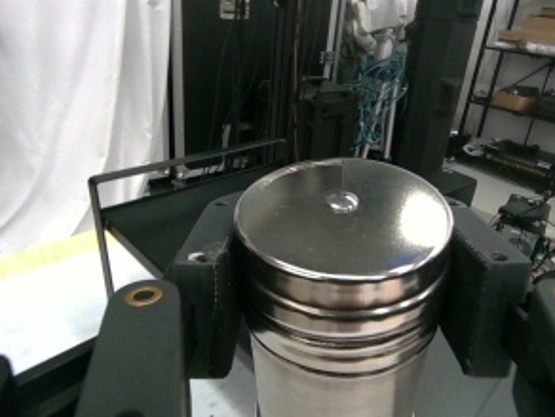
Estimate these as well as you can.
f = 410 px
Does the shiny steel canister at <343, 288> fall at a range of less than 0.04 metres from the camera? Answer yes or no. Answer: No
Does pixel <411, 96> fall at a range of less than 1 metre from the camera? Answer yes or no. Answer: No
Does pixel <99, 149> fall at a range of less than 2 metres from the camera? Answer yes or no. Answer: Yes
Does pixel <419, 50> fall at a range of less than 1.8 metres from the camera? Answer yes or no. Answer: No
Does pixel <175, 183> fall at a range of less than 1.1 metres from the camera? Answer yes or no. Answer: No
